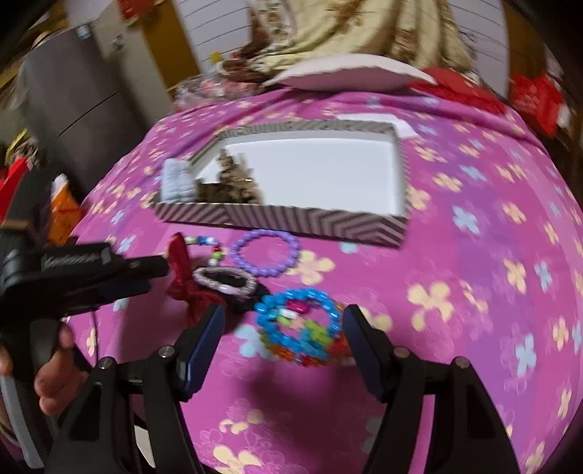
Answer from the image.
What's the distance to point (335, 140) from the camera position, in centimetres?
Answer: 33.4 centimetres
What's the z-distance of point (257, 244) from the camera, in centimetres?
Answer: 24.2 centimetres
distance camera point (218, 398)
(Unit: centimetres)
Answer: 15.1 centimetres
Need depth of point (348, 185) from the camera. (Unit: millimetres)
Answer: 260 millimetres
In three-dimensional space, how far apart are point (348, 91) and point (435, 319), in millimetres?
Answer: 583 millimetres
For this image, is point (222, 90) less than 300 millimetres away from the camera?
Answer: no
